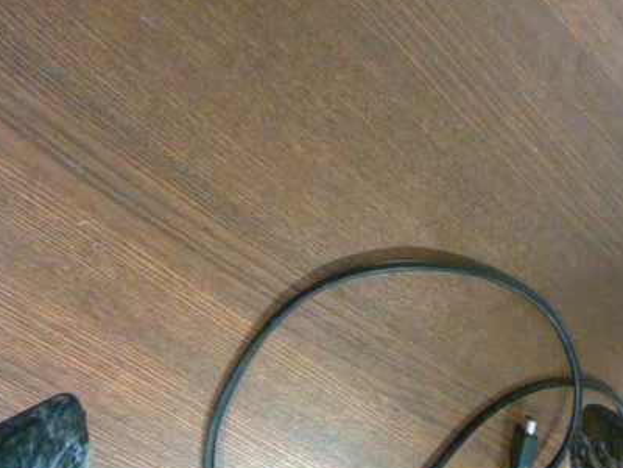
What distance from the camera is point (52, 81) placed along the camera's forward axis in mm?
247

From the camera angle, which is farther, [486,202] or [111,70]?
[486,202]

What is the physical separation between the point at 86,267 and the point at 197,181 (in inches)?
2.71

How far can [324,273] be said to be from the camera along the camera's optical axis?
29.3cm

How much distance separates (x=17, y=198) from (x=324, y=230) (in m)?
0.154

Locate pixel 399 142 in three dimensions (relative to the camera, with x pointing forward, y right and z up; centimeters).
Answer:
(30.6, 5.4, 5.5)

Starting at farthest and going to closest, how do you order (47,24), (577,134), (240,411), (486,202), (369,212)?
(577,134), (486,202), (369,212), (240,411), (47,24)

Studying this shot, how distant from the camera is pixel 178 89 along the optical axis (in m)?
0.265

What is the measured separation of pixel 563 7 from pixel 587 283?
19.5cm

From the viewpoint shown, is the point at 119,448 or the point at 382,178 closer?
the point at 119,448

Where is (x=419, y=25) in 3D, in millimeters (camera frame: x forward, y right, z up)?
(307, 66, 126)

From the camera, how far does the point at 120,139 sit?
25.7 centimetres

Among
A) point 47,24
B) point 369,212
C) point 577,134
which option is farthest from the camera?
point 577,134

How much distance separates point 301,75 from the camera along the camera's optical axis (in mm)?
285

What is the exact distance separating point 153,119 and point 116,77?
0.026 meters

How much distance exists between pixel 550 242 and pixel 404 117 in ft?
0.461

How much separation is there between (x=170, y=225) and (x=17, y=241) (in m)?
0.069

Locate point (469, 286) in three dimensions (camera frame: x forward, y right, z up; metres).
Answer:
(0.325, 0.104, -0.034)

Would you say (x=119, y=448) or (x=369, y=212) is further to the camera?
(x=369, y=212)

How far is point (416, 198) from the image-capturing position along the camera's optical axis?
31.1 cm

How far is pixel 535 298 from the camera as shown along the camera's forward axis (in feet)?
1.112

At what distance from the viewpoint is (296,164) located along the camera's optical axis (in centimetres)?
28.6

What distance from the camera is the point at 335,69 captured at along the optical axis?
0.292 m
